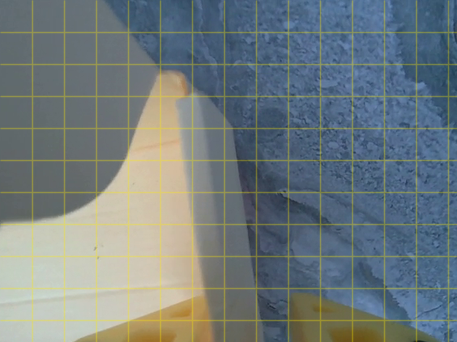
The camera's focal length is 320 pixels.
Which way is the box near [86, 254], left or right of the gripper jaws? left
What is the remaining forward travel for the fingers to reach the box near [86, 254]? 1.1in
